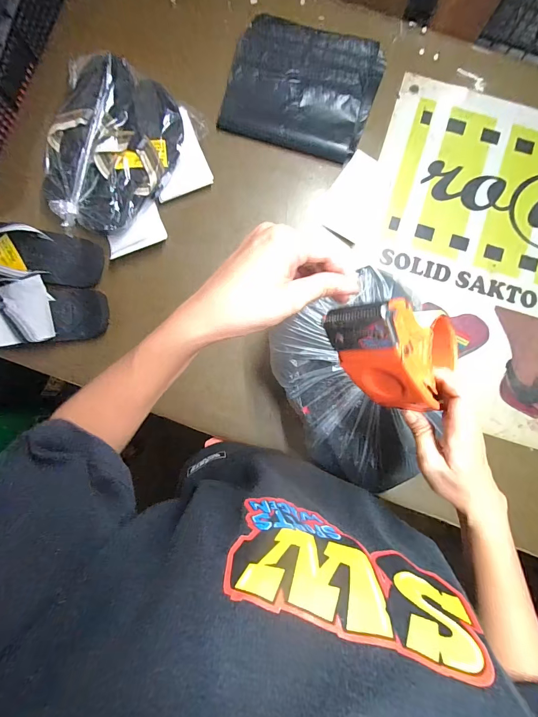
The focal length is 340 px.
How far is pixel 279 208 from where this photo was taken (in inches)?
25.28

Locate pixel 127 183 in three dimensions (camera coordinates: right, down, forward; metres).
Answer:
(-0.244, -0.303, 0.592)

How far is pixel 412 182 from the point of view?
0.642 metres

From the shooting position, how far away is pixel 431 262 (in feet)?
2.088

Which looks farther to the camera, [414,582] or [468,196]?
[468,196]

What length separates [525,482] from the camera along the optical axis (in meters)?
0.633

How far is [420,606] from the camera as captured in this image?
0.692 ft

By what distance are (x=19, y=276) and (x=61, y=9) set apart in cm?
52.1

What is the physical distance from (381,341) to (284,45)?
0.670 meters

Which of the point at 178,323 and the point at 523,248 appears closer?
the point at 178,323

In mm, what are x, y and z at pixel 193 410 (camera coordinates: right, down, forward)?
(-135, 93, 609)

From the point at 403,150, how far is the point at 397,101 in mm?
94

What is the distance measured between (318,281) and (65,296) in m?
0.528

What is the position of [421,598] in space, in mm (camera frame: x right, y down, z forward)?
(97, 153, 219)

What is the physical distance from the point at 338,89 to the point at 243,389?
573 millimetres

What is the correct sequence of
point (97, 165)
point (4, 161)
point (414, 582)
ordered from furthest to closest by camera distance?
point (4, 161) > point (97, 165) > point (414, 582)

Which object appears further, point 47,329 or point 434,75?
point 434,75

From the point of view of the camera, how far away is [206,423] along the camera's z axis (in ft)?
2.012

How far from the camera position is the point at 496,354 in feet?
2.050

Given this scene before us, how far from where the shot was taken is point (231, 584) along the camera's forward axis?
0.198 metres

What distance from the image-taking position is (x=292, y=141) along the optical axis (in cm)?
63.7

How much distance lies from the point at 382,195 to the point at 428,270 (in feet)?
0.544

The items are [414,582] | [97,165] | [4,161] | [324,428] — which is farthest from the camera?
[4,161]
